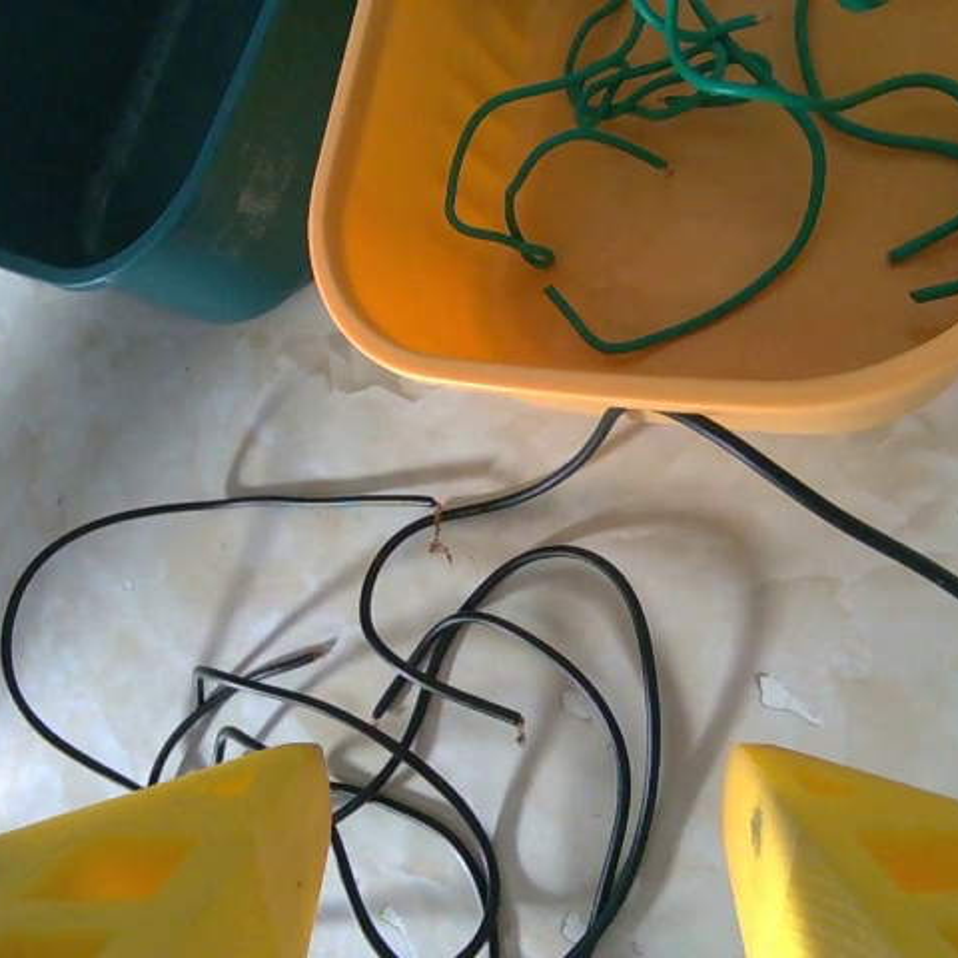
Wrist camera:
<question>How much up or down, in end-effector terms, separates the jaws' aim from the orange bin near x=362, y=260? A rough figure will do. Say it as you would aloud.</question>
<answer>Up: thirty-nine millimetres</answer>
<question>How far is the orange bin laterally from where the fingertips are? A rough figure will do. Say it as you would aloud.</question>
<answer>Left: thirty-nine millimetres</answer>
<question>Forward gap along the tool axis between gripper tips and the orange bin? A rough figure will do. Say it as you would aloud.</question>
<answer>One hundred thirty millimetres</answer>
